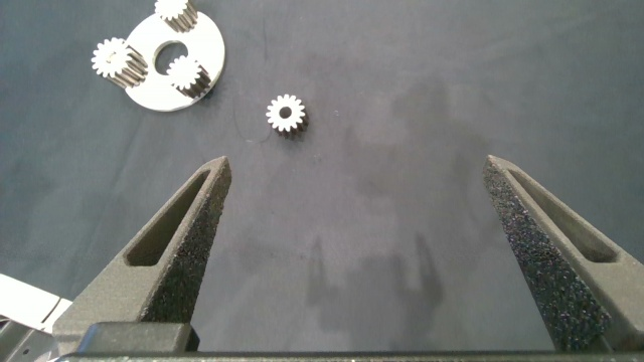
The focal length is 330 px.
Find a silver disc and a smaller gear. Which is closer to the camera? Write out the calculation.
Silver disc: at (206, 50), depth ≈ 39.7 cm
Smaller gear: at (285, 114), depth ≈ 35.6 cm
Depths: 35.6 < 39.7
Closer: smaller gear
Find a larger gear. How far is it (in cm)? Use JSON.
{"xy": [119, 61], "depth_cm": 37.2}
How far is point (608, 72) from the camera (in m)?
0.336
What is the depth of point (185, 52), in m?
0.408
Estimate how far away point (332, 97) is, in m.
0.371
